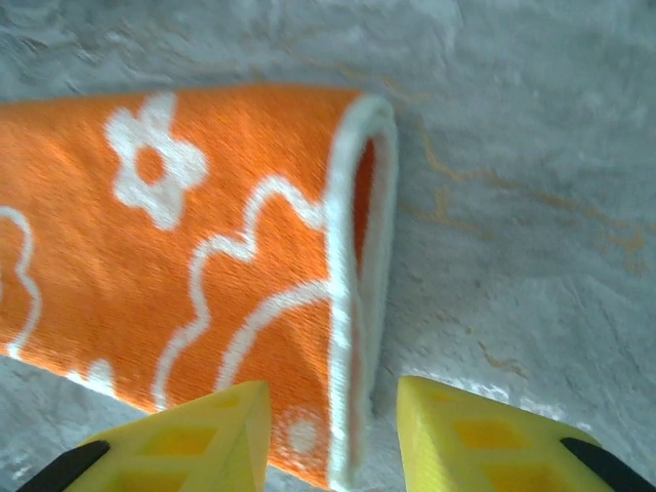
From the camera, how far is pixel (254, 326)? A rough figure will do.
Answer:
0.14 metres.
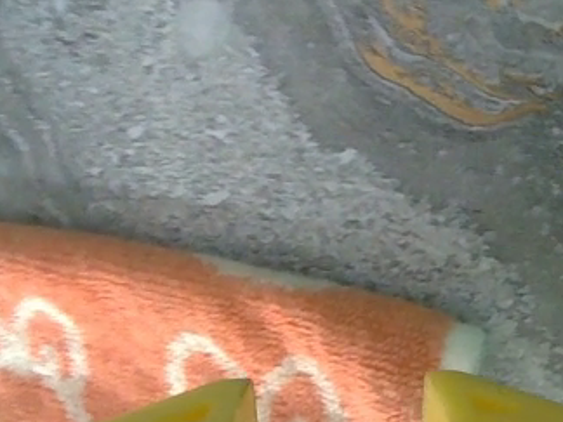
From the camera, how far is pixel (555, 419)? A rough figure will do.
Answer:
0.08 metres.
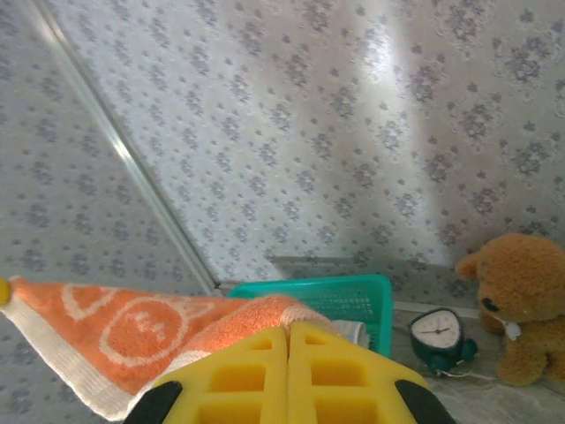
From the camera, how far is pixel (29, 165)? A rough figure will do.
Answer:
0.66 metres.
